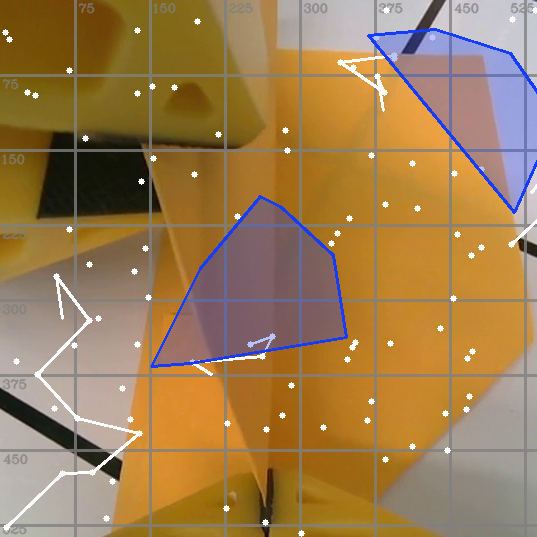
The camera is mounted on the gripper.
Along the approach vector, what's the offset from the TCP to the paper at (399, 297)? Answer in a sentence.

That'd be 5.1 cm.

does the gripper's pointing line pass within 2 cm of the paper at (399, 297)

no

